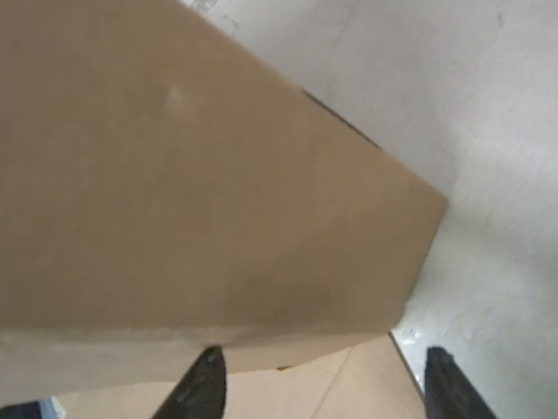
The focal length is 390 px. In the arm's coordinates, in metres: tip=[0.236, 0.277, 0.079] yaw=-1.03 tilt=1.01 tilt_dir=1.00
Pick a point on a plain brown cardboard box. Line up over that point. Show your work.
Plain brown cardboard box: at (126, 207)
Spot straight below the gripper: (430, 361)
Error right in the picture ≈ -0.004 m
Error up in the picture ≈ 0.027 m
Picture right, in the arm's axes = (cos(yaw), sin(yaw)) = (cos(-1.03), sin(-1.03)) = (0.515, -0.857)
Picture up, in the arm's axes = (-sin(yaw), cos(yaw)) = (0.857, 0.515)
Move = error right · picture right + error up · picture up = -0.004 · (0.515, -0.857) + 0.027 · (0.857, 0.515) = (0.021, 0.017) m
Target = tip + move = (0.236, 0.277) + (0.021, 0.017) = (0.257, 0.294) m
Distance to move = √(0.021² + 0.017²) = 0.027 m
Lined up already (within 0.02 m)? 0.027 ≥ 0.02, so no
